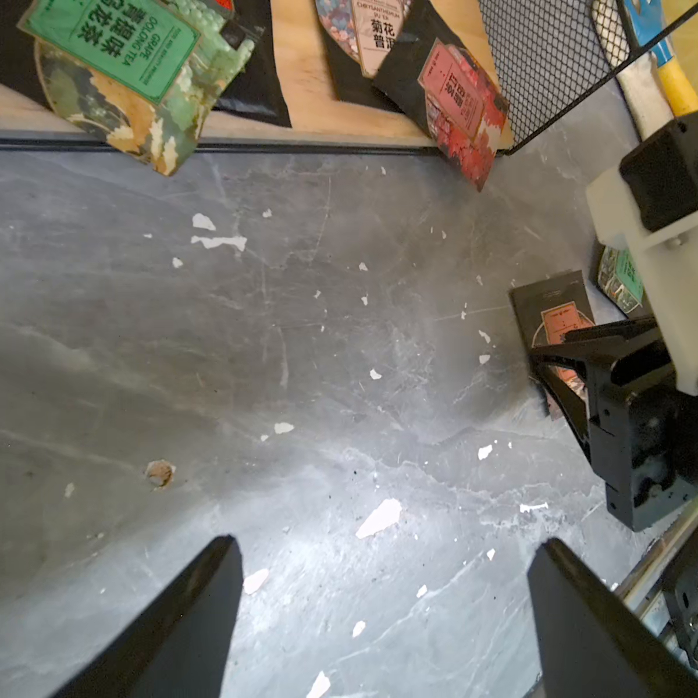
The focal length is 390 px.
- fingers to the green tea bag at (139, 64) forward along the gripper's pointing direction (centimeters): 11.3
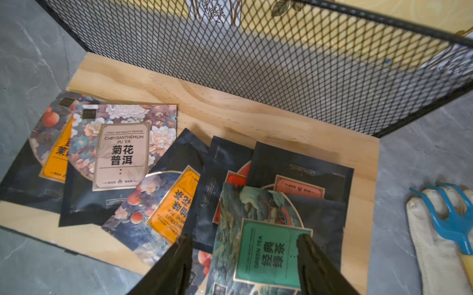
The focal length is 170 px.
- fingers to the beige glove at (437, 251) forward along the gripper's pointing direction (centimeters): 11.8
